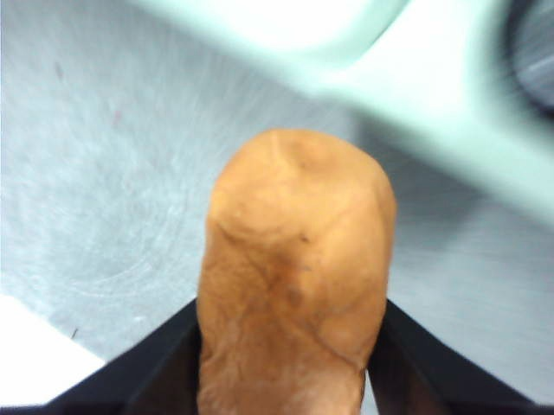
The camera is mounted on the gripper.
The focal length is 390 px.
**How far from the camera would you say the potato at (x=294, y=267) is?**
9.0 cm

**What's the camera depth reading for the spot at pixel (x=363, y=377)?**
9.6 cm

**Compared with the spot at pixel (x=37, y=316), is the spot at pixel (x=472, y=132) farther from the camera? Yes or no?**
No

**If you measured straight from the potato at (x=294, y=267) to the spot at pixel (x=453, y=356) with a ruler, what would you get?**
3.8 cm

